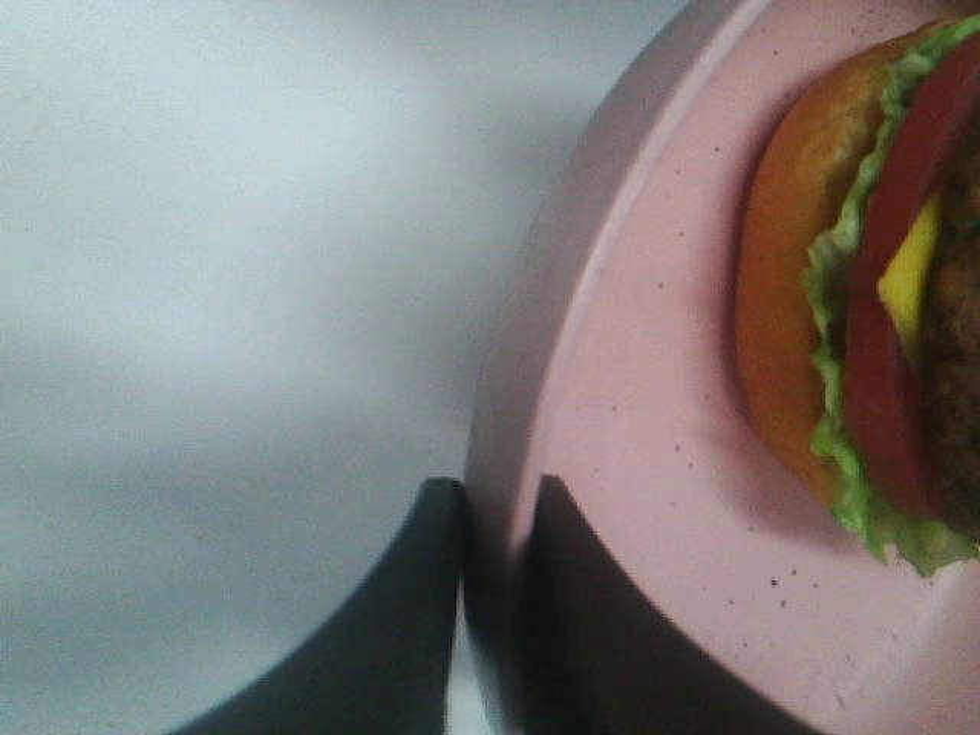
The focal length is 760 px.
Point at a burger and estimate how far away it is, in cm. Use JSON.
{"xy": [859, 282], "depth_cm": 12.9}
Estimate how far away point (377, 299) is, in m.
0.223
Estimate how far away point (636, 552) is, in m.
0.145
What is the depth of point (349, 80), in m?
0.205
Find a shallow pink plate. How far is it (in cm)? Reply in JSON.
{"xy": [610, 389], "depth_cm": 13.6}
